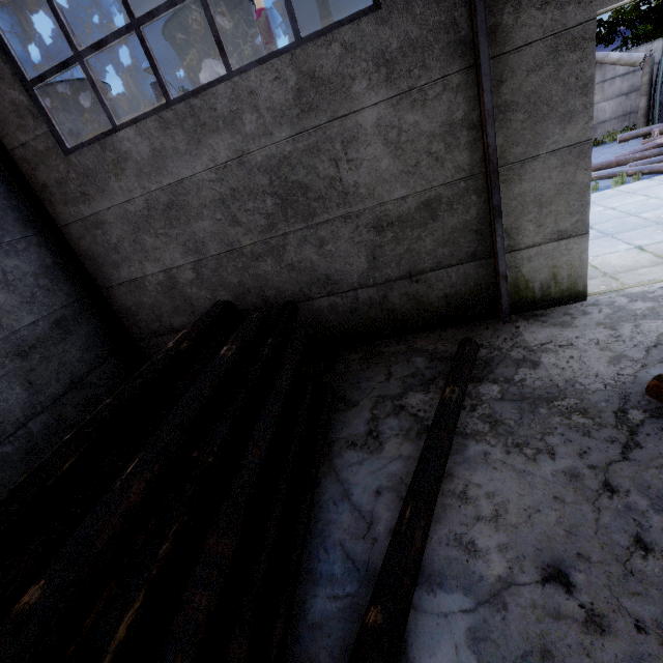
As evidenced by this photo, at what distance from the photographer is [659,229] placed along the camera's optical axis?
23.9 feet

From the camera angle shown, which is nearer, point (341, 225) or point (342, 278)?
point (341, 225)

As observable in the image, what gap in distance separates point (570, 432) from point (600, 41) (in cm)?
2828

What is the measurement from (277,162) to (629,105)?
21.8m

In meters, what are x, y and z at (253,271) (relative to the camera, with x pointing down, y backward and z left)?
(-1.13, -6.31, 1.49)

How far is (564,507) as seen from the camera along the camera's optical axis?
3037 mm

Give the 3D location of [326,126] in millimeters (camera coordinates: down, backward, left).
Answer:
(-3067, -4969, 70)

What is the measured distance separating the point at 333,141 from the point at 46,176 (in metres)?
5.27

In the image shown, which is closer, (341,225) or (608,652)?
(608,652)

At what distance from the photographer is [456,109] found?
464cm

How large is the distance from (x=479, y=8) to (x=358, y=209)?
2.72 m

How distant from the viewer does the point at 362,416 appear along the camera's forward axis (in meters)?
4.89

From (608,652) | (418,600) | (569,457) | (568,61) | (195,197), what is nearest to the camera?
(608,652)

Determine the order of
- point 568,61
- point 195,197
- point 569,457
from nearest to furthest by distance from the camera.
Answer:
point 569,457 → point 568,61 → point 195,197

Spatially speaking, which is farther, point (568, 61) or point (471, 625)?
point (568, 61)

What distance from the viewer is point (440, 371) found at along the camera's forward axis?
524 cm

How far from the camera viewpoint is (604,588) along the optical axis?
2.48 metres

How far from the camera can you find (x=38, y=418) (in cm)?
566

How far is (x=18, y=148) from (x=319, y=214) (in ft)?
17.9

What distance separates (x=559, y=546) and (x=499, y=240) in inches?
160

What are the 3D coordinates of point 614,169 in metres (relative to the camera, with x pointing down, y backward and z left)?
(-6.10, -12.47, -10.66)

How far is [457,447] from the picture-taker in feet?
12.9

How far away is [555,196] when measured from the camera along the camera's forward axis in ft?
16.3
